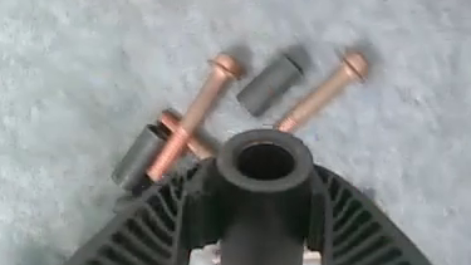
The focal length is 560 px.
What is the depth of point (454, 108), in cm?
28.8
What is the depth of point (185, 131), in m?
0.292
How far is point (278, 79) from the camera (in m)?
0.287
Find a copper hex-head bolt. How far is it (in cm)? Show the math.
Pixel: (227, 69)
Edges: (146, 172), (233, 59)
Size in the image = sqrt((233 - 146)^2 + (172 - 59)^2) = 143 px
True size ≈ 7.4 cm
Distance = focal length * true size / size in the image = 560 * 7.4 / 143 = 29.0 cm
